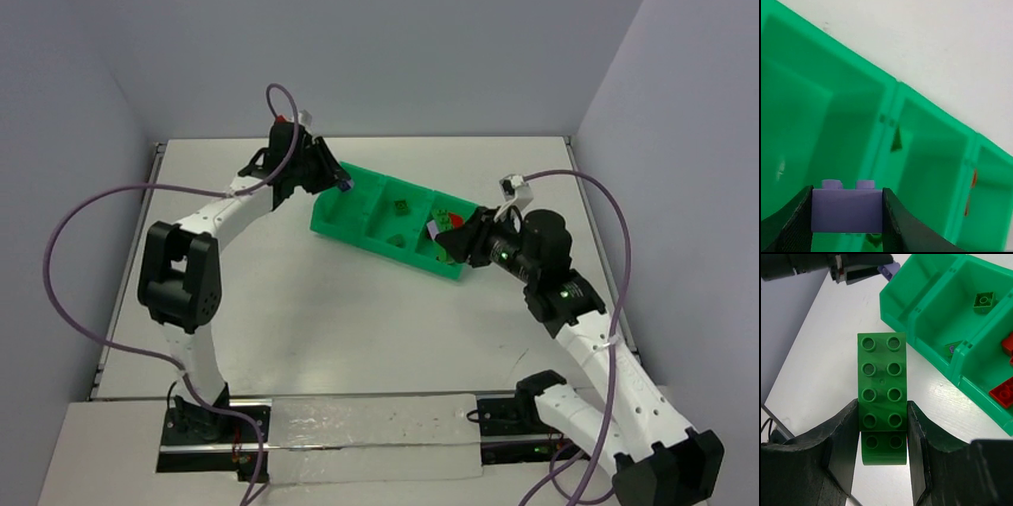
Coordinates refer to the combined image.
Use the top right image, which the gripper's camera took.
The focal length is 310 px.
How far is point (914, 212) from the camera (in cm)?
33.5
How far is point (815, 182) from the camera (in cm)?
27.4
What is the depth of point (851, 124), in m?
0.26
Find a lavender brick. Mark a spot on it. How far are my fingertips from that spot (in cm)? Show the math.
Where the fingertips would meet: pixel (847, 192), depth ≈ 14.9 cm
Lavender brick: pixel (847, 208), depth ≈ 13.4 cm
Ahead = object depth − fingertip depth = 13.4 − 14.9 = -1.5 cm
Right of the fingertips ≈ 0.0 cm
Down from the fingertips ≈ 0.5 cm
Total distance = √(ahead² + right² + down²) = √((-1.5)² + 0.0² + 0.5²) = 1.6 cm
